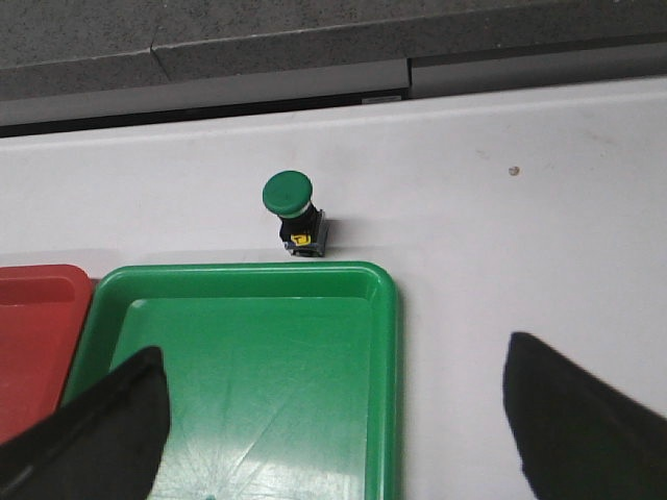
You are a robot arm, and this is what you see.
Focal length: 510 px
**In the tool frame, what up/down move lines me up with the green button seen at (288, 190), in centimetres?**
2.8 centimetres down

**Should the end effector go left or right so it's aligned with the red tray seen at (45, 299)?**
left

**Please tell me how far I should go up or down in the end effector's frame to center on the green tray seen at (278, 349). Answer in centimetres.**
14.9 centimetres down

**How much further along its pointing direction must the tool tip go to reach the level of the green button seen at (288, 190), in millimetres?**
267 millimetres

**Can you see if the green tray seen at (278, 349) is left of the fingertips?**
yes

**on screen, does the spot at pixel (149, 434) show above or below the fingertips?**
below

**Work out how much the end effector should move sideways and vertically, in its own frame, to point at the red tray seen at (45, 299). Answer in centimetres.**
25.6 centimetres to the left / 14.0 centimetres down

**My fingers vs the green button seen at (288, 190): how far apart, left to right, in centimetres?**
3.6 centimetres to the left

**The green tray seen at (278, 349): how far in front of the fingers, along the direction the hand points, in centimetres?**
24.3 centimetres

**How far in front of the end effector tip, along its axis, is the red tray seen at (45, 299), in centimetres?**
30.8 centimetres

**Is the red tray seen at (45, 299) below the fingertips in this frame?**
no

